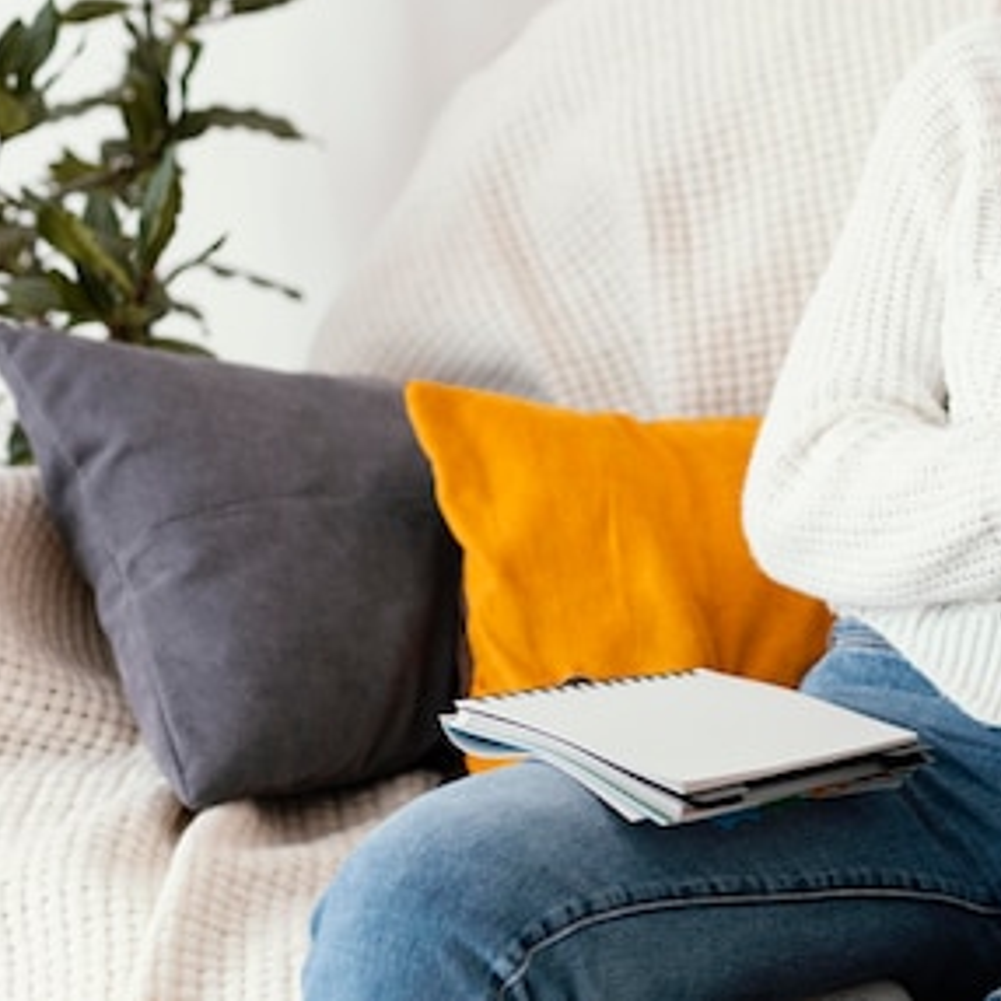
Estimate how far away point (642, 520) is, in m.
1.623
